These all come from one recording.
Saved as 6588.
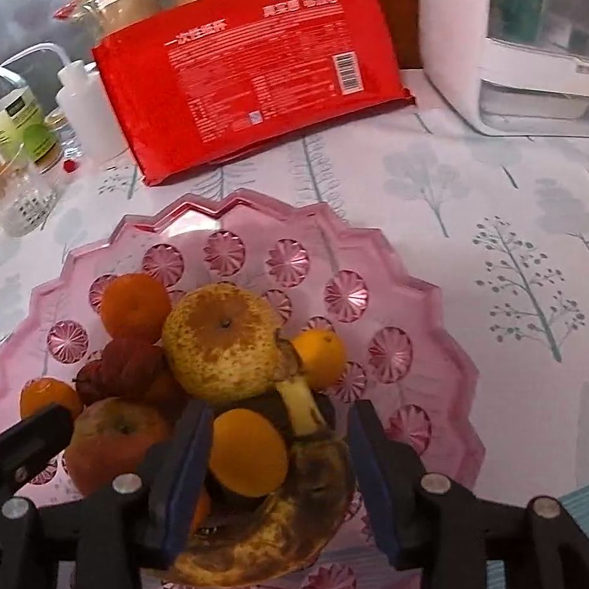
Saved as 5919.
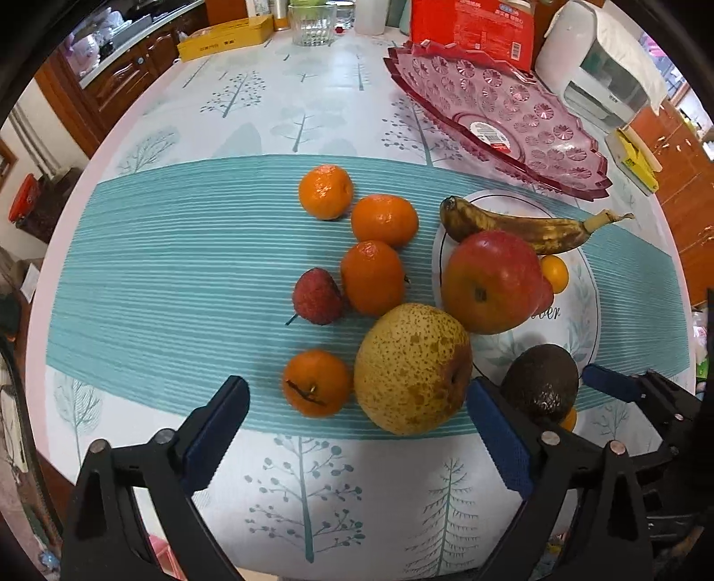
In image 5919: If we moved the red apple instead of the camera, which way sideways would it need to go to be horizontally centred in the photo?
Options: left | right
left
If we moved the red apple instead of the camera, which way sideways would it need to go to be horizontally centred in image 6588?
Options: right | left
right
